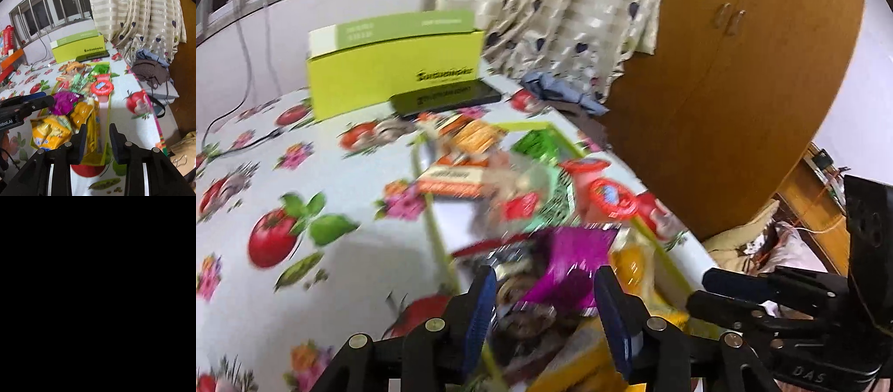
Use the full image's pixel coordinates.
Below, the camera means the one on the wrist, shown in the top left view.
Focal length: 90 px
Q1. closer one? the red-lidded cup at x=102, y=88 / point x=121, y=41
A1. red-lidded cup at x=102, y=88

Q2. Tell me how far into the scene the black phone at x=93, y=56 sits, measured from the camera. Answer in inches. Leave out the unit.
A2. 15.8

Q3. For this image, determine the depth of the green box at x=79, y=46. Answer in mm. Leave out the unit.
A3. 406

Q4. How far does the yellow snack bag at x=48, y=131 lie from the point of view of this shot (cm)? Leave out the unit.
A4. 12.3

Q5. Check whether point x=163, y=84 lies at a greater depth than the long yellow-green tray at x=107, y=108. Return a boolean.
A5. true

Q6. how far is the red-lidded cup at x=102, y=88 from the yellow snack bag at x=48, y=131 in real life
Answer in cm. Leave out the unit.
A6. 13.0

